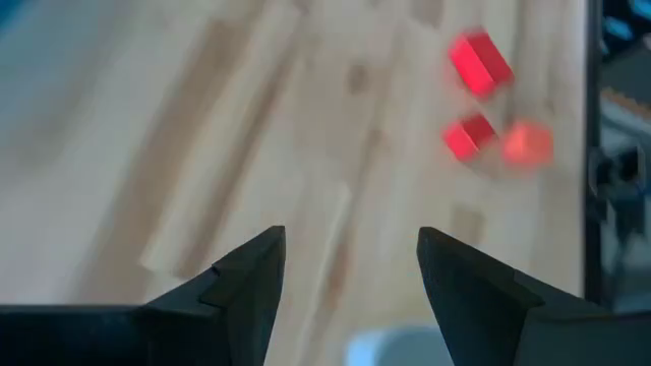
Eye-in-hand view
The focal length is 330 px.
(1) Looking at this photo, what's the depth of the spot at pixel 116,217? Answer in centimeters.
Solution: 24.6 centimeters
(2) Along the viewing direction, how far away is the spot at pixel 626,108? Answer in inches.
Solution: 62.1 inches
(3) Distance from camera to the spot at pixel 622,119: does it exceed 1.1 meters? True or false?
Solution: true
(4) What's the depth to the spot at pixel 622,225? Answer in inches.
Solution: 11.7 inches
